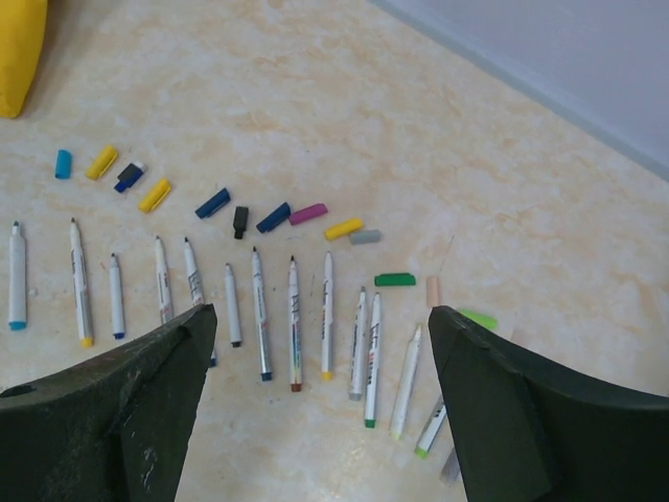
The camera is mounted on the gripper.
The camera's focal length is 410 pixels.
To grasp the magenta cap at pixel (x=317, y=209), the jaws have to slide left.
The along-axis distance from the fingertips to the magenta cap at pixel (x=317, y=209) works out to 24.1 centimeters.
